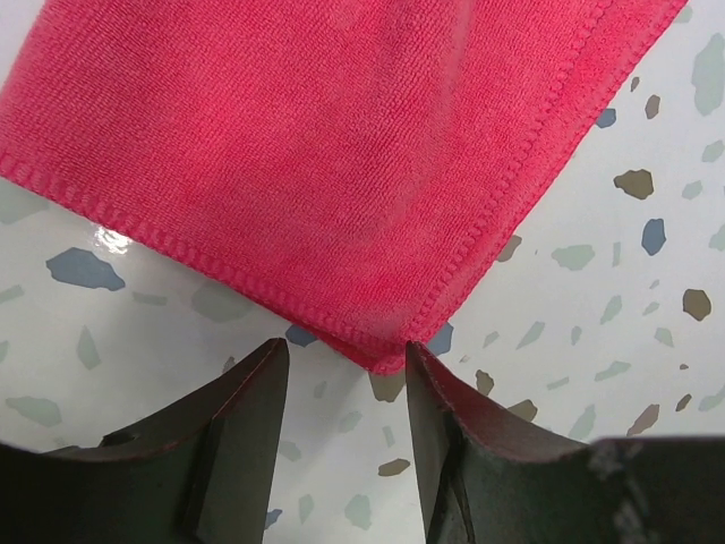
Operator: Along the gripper's forward direction, how far do the fingertips have left to the sharply focused pink-red towel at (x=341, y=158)?
Robot: ~1.5 in.
